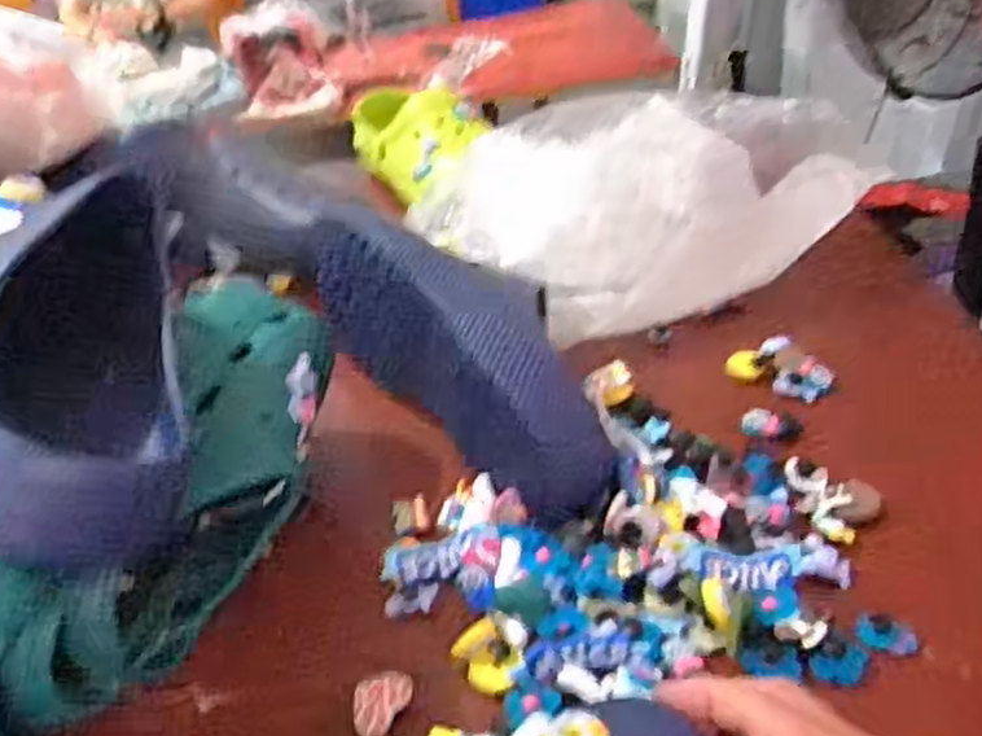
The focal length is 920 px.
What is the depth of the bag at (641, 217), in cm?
68.4
